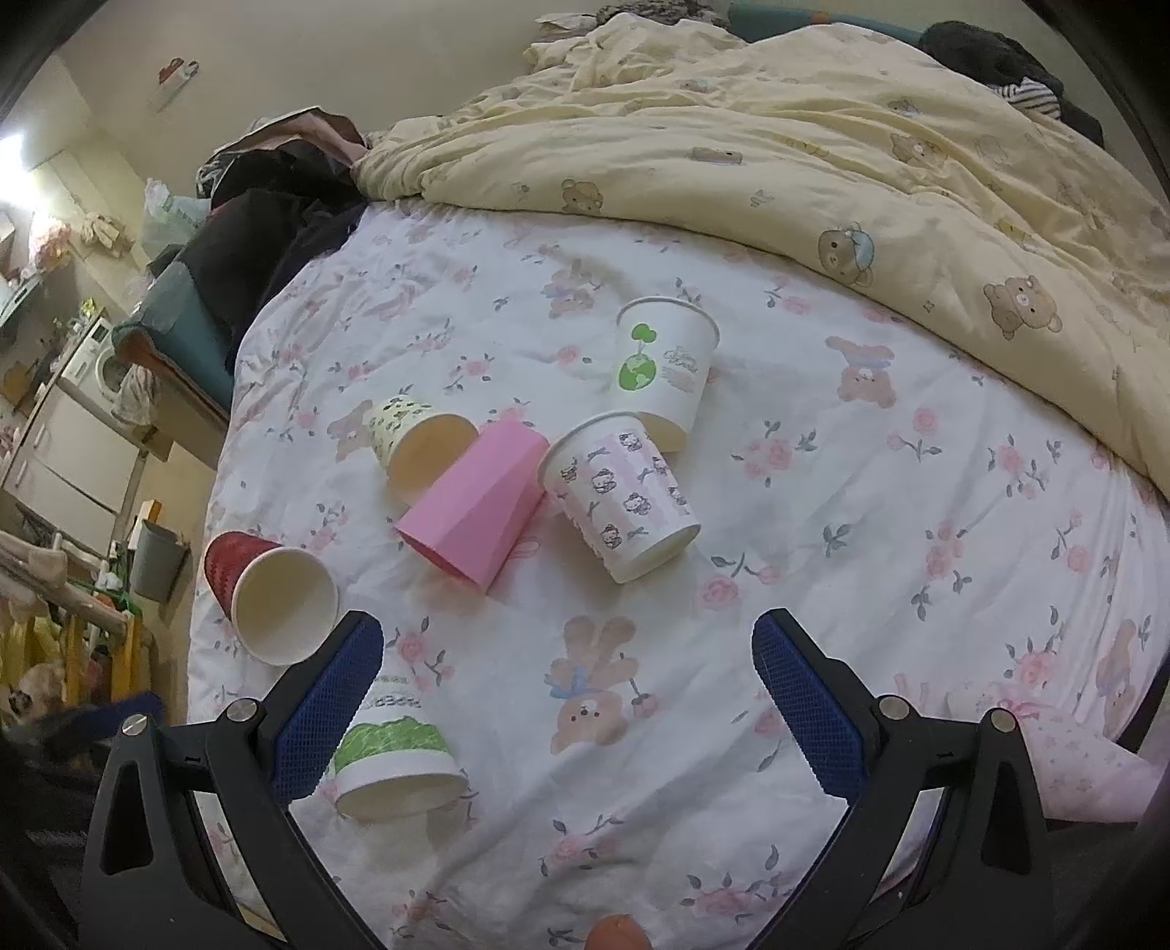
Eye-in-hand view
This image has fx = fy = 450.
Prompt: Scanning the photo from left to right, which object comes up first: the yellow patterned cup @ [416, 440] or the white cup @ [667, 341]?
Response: the yellow patterned cup

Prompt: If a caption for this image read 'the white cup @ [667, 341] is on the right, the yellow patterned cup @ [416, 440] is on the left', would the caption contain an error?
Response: no

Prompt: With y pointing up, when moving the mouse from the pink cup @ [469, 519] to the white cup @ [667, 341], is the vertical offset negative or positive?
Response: positive

